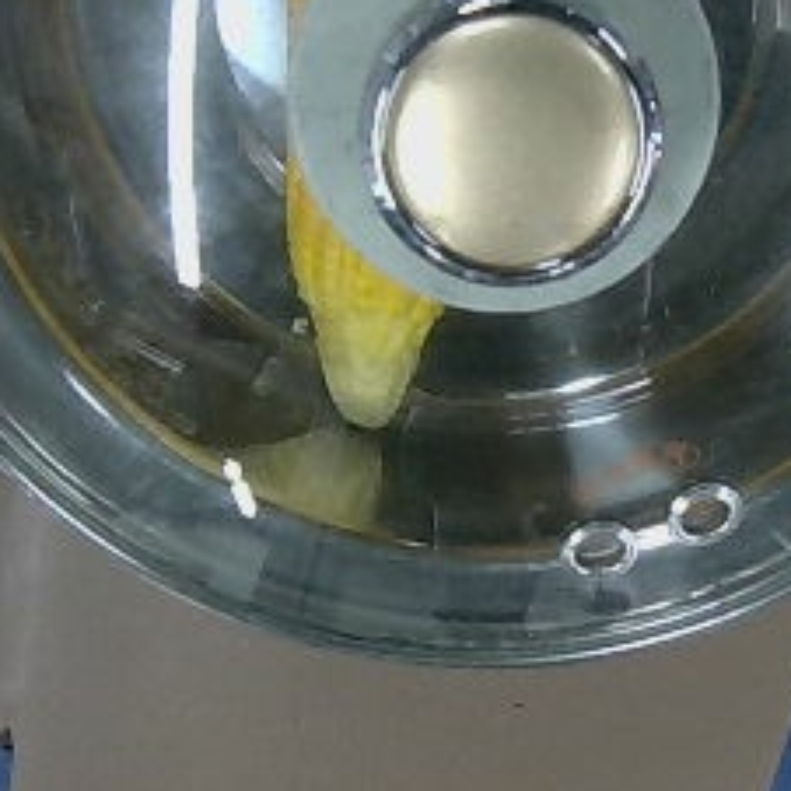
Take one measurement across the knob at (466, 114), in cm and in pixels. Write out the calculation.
Real span ≈ 6.8 cm
Endpoints: (315, 190), (693, 1)
Span in the image = sqrt((693 - 315)^2 + (190 - 1)^2) = 423 px
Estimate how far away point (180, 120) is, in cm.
37.6
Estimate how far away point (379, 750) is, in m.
0.504
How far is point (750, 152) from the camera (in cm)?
39.1
